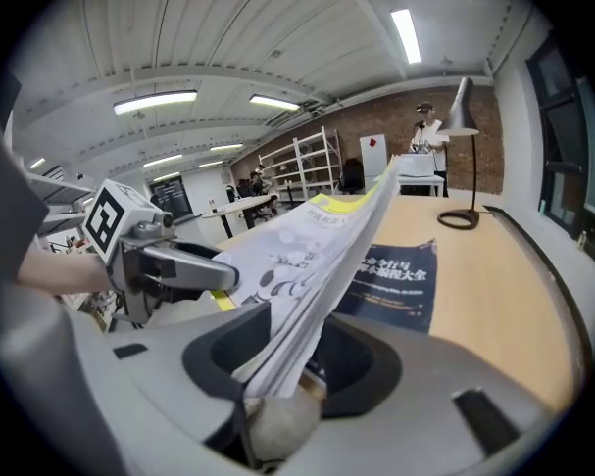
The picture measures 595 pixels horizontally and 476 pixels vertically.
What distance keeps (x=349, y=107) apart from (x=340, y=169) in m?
1.708

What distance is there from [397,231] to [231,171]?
23.636 ft

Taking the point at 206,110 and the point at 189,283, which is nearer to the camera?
the point at 189,283

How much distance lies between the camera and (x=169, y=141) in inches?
114.39

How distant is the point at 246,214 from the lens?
199.2 cm

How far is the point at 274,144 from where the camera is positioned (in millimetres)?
5170

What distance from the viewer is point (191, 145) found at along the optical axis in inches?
153.69

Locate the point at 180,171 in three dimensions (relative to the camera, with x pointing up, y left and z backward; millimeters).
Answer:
(2832, 5023, -4977)

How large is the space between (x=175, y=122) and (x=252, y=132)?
291.7cm

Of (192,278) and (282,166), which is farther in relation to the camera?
(282,166)

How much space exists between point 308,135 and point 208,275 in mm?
5152

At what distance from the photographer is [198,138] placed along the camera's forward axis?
11.753ft

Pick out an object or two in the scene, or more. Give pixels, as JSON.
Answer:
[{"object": "dark blue paperback book", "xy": [397, 282]}]

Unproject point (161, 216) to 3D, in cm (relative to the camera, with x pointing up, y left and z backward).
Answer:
(2.6, 17.3, -14.5)

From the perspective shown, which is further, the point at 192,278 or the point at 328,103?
the point at 328,103

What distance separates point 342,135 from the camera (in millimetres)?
3419

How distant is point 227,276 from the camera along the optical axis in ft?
0.470

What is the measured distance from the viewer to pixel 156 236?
138 millimetres
